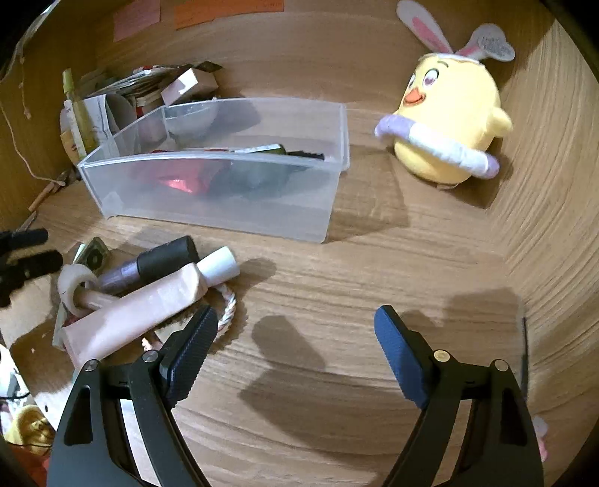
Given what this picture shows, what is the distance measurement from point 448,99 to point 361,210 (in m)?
0.158

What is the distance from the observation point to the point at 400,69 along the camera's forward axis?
9.67 inches

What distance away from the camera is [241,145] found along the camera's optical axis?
289 millimetres

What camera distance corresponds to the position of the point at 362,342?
0.132 metres

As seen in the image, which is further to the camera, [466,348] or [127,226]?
[127,226]

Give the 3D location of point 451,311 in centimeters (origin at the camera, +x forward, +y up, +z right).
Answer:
(14.4, -4.8, 12.0)

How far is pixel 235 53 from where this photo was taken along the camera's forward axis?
0.898 ft

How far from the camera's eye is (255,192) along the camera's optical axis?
15.4cm

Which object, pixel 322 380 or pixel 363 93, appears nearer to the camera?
pixel 322 380

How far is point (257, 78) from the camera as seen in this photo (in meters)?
0.307

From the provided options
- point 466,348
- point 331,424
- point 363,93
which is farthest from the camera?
point 363,93

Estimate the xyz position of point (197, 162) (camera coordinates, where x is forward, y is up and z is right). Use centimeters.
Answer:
(13.9, 5.8, -6.6)

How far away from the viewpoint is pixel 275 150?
0.646 ft

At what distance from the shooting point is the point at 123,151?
0.203 meters

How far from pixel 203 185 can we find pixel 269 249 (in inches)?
2.79

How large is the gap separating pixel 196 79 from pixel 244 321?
0.344 m

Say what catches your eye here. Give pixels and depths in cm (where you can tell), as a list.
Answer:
- pink tube (142, 311): 11.6 cm
- white cord (227, 311)
- dark spray bottle (270, 150)
- red packet (180, 182): 15.6 cm
- clear plastic bin (225, 202)
- tape roll (73, 287)

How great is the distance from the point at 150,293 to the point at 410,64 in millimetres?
421
